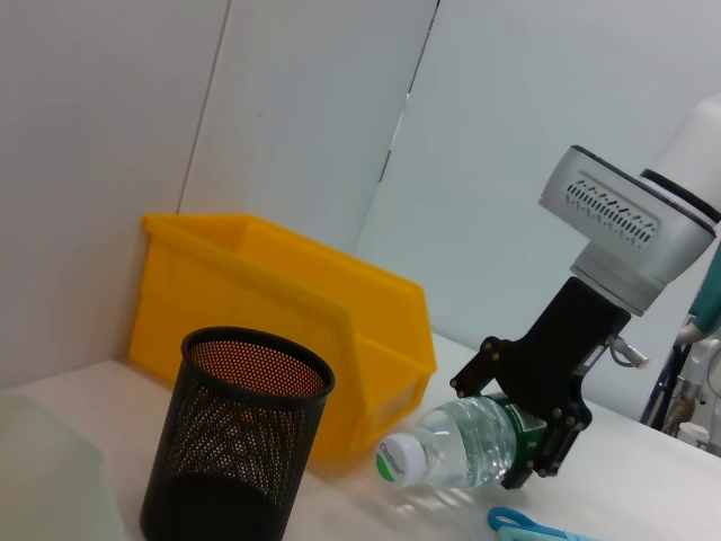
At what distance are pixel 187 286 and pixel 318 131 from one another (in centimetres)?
26.7

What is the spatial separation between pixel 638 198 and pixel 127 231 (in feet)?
1.150

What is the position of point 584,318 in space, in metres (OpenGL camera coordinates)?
(0.160, -0.031, -0.478)

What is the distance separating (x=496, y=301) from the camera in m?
0.860

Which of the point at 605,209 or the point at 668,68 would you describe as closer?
the point at 605,209

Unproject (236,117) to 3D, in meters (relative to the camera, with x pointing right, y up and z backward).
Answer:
(-0.096, 0.129, -0.569)

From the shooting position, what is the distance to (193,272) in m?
0.501

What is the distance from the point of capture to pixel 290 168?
683mm

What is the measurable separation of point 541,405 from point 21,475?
0.332 meters

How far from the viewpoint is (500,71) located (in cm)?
82.9

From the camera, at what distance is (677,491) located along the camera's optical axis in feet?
2.076

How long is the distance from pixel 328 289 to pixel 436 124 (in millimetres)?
364

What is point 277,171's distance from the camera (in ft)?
2.179

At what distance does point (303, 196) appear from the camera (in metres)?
0.733

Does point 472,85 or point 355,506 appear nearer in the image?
point 355,506

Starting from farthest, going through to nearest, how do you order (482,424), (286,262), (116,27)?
1. (286,262)
2. (482,424)
3. (116,27)

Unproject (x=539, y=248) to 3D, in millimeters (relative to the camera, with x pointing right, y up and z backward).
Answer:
(226, 30, -833)

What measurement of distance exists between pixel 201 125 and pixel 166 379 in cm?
19.8

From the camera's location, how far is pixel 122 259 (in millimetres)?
510

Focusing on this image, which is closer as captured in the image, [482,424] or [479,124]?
[482,424]

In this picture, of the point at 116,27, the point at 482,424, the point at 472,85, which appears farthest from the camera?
the point at 472,85

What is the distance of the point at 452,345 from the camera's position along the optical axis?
849 millimetres

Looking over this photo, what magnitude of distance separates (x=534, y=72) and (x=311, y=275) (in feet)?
1.336
